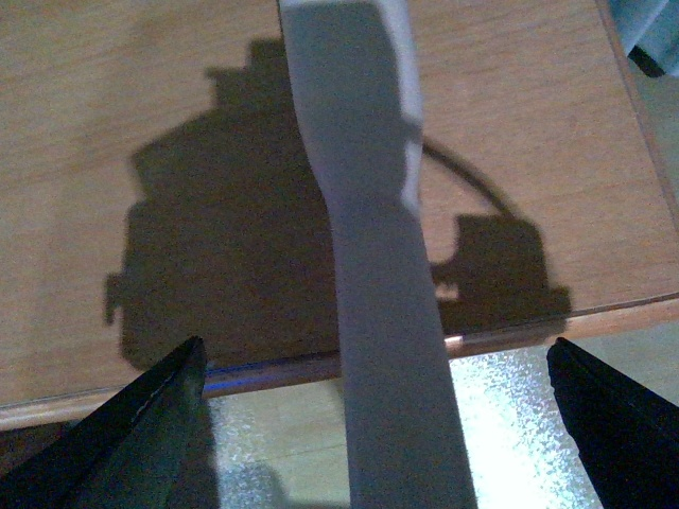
Prompt: Along the approach direction, how far must the gripper still advance to reach the brush seen at 371,212, in m?
Response: 0.027 m

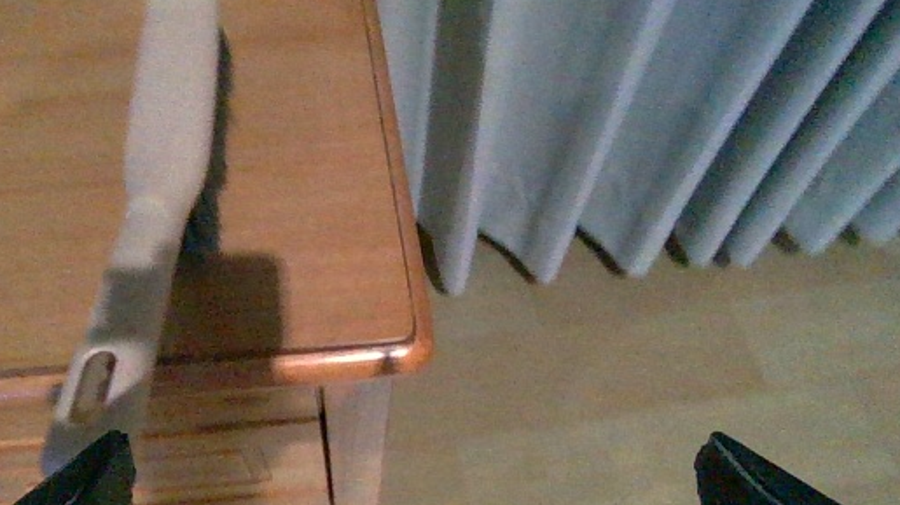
Prompt: Along the approach direction, how far must the gripper still advance to reach the brush seen at 152,191, in m?
Response: 0.193 m

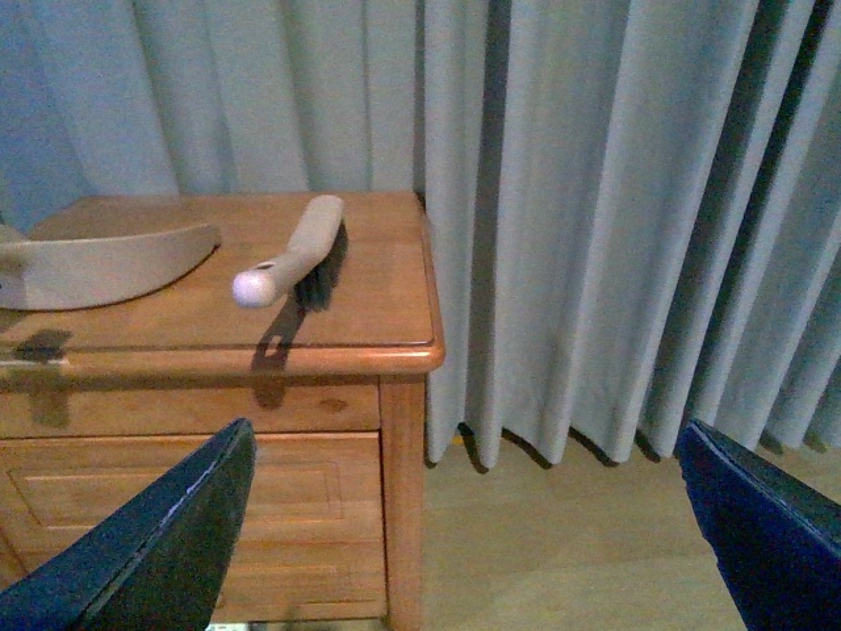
Prompt: Along the approach direction, how far must the gripper still advance to reach the brush seen at 296,251, in m?
Response: 0.292 m

